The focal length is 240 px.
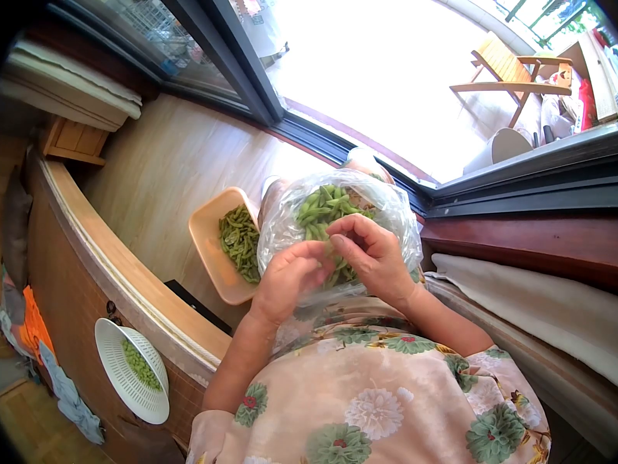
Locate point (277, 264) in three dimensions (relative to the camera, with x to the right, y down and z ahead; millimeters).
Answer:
(-39, 40, 292)

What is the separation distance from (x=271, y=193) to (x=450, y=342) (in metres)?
0.394

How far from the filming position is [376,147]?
0.831 m

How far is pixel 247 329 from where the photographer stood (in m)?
0.279

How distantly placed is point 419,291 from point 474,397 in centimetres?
15.4

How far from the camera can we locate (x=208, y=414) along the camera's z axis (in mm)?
239

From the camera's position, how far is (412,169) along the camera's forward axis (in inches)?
31.55

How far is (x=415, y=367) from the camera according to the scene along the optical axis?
196mm

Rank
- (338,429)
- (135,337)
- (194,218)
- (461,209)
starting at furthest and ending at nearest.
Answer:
(194,218) → (461,209) → (135,337) → (338,429)

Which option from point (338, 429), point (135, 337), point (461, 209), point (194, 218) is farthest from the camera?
point (194, 218)

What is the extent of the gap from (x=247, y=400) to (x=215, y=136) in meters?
1.004

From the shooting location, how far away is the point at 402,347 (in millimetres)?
224

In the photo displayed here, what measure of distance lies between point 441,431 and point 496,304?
0.332m

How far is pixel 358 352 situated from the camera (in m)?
0.236

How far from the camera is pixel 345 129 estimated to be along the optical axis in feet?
2.780

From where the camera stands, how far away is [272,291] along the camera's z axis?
0.278 meters

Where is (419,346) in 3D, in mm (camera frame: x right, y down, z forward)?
(123, 127, 221)

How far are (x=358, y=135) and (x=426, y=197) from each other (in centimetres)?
35.6

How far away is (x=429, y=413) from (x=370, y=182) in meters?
0.321

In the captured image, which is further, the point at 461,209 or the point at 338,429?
the point at 461,209

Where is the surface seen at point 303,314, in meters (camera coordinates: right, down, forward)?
(-0.010, 0.136, 0.377)

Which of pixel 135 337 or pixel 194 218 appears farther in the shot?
pixel 194 218
